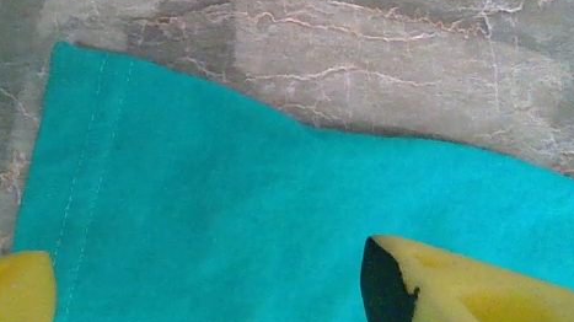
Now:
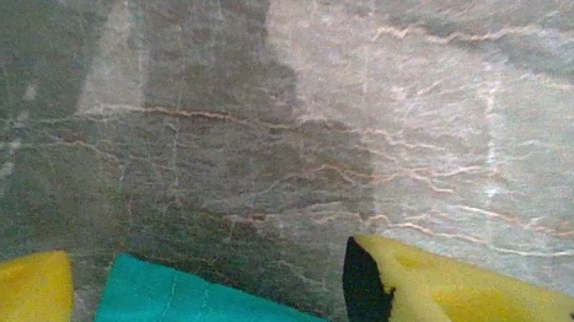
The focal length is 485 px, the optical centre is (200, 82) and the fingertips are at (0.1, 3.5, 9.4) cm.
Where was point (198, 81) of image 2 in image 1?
out of view
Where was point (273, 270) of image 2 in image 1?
[181, 65]
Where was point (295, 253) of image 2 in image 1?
[198, 50]
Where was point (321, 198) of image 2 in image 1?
[214, 0]
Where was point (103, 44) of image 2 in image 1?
out of view
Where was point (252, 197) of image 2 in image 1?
[157, 2]
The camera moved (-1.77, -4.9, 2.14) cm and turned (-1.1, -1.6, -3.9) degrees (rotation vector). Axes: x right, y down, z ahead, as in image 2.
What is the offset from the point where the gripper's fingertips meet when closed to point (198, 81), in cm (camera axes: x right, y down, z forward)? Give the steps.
Match in image 1: out of view, so can't triangulate
Depth by eye ≈ 10.3 cm
Right of the camera = (x − centre x) × depth ÷ focal length = (198 − 200) × 10.3 ÷ 485 = 0.0 cm
Down from the camera = (y − centre y) × depth ÷ focal length = (81 − 82) × 10.3 ÷ 485 = 0.0 cm
From the fingertips = (right, down, depth) − fingertips = (0.0, 0.0, 10.3) − (0.1, 3.5, 9.4) = (-0.1, -3.5, 0.9) cm
Between the fingers? no
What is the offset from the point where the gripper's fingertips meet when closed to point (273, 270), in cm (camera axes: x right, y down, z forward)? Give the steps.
Match in image 1: (181, 65)
Lens distortion: small
Without the rotation = (181, 65) rotated by (1.1, 1.6, 3.9) degrees = (196, 55)
Disparity in y = 55 − 270 = -215 px
Pixels from centre = 55 − 82 = -27 px
Depth = (focal length × move down − pixels from centre × move ahead) ÷ disparity = (485 × (-4.9) − (-27) × 2.14) ÷ (-215) = (-2376.5 − (-57.78)) ÷ (-215) = -2318.72 ÷ (-215) = 10.8 cm
Right of the camera = (x − centre x) × depth ÷ focal length = (273 − 200) × 10.8 ÷ 485 = 1.6 cm
Down from the camera = (y − centre y) × depth ÷ focal length = (270 − 82) × 10.8 ÷ 485 = 4.2 cm
From the fingertips = (right, down, depth) − fingertips = (1.6, 4.2, 10.8) − (0.1, 3.5, 9.4) = (1.5, 0.7, 1.4) cm
Between the fingers? maybe
